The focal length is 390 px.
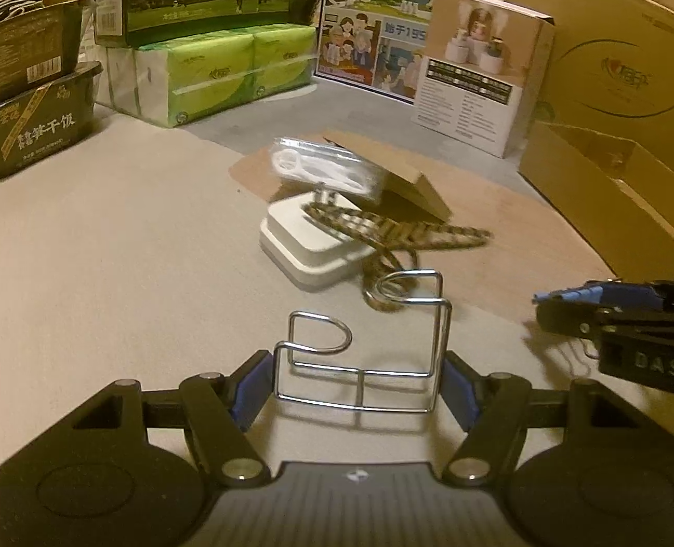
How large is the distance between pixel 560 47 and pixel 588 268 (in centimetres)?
34.0

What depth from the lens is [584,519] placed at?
41 millimetres

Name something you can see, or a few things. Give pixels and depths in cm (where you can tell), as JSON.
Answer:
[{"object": "clip", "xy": [593, 293]}, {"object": "clear plastic pack", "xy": [326, 168]}, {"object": "chrome wire rack", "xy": [367, 376]}, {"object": "white square box", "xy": [305, 246], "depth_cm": 21.7}]

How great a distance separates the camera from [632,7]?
0.979 ft

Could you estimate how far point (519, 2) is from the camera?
0.395m

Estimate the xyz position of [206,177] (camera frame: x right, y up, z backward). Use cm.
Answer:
(-11.4, 8.3, -31.6)

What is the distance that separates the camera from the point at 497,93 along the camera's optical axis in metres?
0.379

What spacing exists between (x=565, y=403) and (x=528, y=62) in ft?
1.297

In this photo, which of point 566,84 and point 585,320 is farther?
point 566,84

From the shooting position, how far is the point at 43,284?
0.205 metres

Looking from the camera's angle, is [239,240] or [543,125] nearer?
[239,240]

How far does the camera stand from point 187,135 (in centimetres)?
37.9

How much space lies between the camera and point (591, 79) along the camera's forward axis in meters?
0.395

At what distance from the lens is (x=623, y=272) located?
0.263 m

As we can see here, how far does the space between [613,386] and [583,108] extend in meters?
0.420

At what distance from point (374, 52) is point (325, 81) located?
9.7 centimetres

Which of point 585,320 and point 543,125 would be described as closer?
point 585,320

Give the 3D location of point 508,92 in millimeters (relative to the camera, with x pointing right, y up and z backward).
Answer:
(191, 204, -370)
